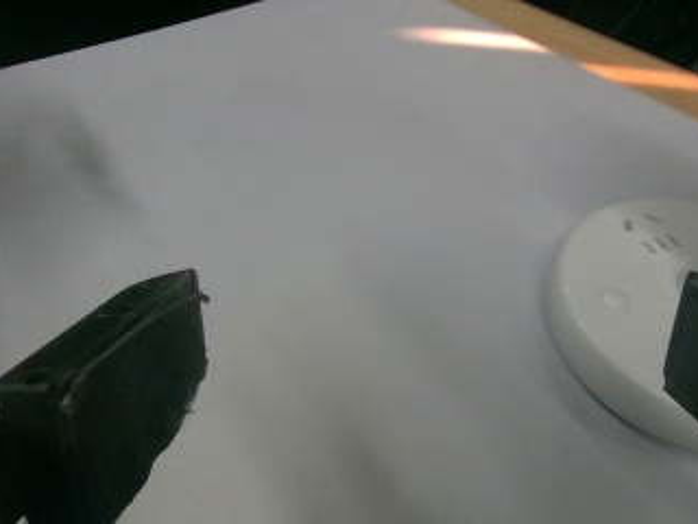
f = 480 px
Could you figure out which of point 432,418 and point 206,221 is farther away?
Point 206,221.

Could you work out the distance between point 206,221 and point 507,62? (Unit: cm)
26.8 cm.

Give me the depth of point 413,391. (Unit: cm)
19.7 cm.

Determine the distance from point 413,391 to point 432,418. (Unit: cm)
1.4 cm.

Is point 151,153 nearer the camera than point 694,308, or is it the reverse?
Point 694,308.

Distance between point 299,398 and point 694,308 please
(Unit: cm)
15.4 cm.

